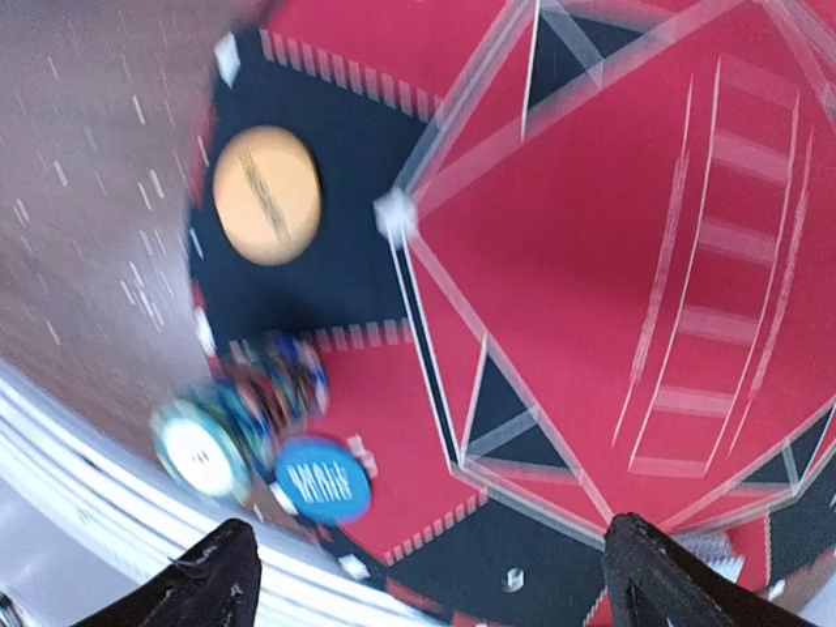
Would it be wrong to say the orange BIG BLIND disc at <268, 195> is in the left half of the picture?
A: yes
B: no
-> B
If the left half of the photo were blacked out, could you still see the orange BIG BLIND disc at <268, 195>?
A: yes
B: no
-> B
